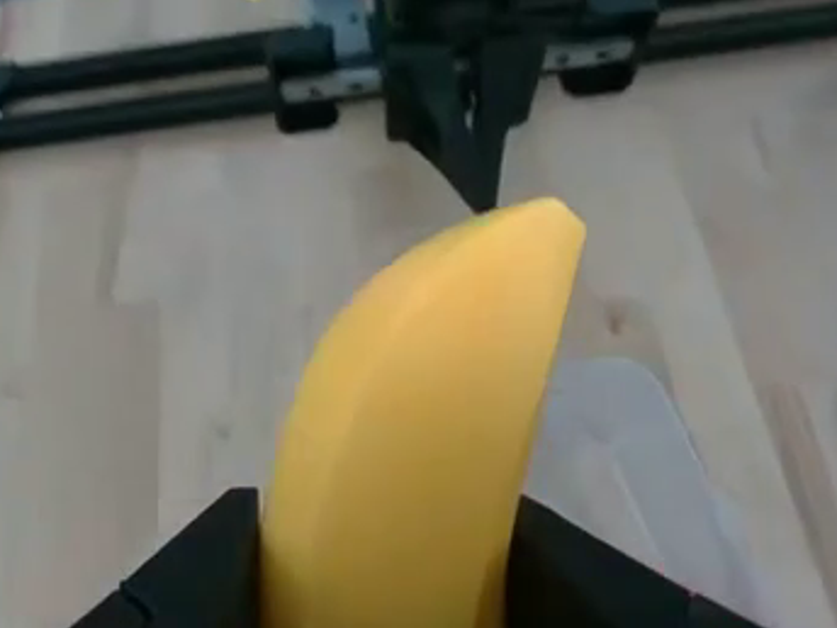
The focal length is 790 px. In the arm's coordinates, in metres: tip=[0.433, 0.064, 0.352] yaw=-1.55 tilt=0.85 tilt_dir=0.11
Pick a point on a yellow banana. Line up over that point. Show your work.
Yellow banana: at (414, 514)
Going straight down, the gripper lands at: (393, 536)
Offset right in the picture ≈ 0.003 m
Offset up in the picture ≈ -0.006 m, after correcting for the viewing angle (in raw pixels, the point is above the landing spot)
Picture right, in the arm's axes = (cos(yaw), sin(yaw)) = (cos(-1.55), sin(-1.55)) = (0.021, -1.000)
Picture up, in the arm's axes = (-sin(yaw), cos(yaw)) = (1.000, 0.021)
Move = offset right * picture right + offset up * picture up = 0.003 * (0.021, -1.000) + (-0.006) * (1.000, 0.021) = (-0.006, -0.003) m
New position = tip + move = (0.433, 0.064) + (-0.006, -0.003) = (0.427, 0.061) m
Distance to move = sqrt((-0.006)^2 + (-0.003)^2) = 0.007 m
Lined up to begin with (within 0.02 m)? 0.007 < 0.02, so yes
